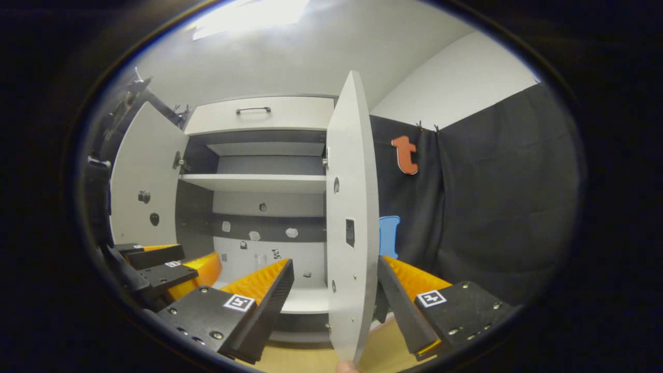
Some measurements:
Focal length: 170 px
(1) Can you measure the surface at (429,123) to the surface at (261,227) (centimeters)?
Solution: Approximately 159.0cm
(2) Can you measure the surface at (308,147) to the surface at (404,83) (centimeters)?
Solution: Approximately 197.0cm
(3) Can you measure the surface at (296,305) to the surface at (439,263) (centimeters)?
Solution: Approximately 94.0cm
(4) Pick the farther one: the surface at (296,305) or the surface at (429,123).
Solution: The surface at (429,123)
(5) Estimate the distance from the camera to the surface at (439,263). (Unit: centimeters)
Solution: Approximately 83.3cm
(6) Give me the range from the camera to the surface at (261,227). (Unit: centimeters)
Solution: Approximately 62.4cm
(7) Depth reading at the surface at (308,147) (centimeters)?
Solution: Approximately 57.7cm
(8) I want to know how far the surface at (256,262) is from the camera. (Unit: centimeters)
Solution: Approximately 58.8cm
